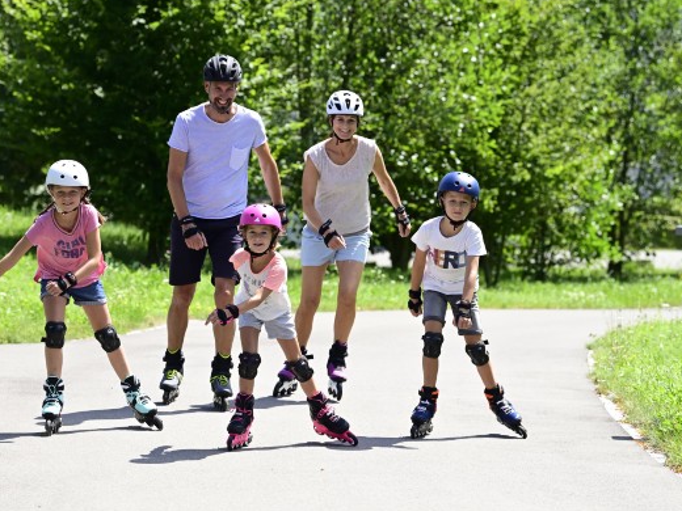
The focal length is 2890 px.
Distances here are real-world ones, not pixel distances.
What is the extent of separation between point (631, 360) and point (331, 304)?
12.4m

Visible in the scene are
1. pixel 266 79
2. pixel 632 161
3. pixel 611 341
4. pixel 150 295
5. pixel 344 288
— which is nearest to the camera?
pixel 344 288

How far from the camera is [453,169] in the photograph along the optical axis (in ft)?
181

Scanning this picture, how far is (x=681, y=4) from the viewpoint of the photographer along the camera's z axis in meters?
68.3

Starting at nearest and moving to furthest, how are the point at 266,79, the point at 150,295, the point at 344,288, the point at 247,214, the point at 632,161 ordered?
the point at 247,214 → the point at 344,288 → the point at 150,295 → the point at 266,79 → the point at 632,161

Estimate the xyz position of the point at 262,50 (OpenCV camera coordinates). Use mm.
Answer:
(-1396, -3671, 51682)

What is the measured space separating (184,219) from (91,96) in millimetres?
29248

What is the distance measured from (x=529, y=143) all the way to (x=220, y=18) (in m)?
10.7

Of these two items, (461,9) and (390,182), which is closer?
(390,182)

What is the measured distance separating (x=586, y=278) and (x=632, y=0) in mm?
8826

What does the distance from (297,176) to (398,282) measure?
537cm

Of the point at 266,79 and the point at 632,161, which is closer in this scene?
the point at 266,79

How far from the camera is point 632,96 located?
226 feet

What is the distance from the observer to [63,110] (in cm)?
4718

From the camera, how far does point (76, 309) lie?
28.5 metres

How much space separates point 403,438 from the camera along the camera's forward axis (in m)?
16.5

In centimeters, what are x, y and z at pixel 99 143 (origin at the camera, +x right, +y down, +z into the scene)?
(-396, -184, 4735)

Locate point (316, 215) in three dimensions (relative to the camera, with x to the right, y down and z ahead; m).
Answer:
(-0.16, -0.26, 18.68)

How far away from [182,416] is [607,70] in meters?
47.3

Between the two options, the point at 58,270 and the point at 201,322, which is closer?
the point at 58,270

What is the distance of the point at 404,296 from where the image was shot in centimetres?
3979

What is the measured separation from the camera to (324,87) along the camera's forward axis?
5339cm

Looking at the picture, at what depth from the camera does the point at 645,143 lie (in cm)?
6869
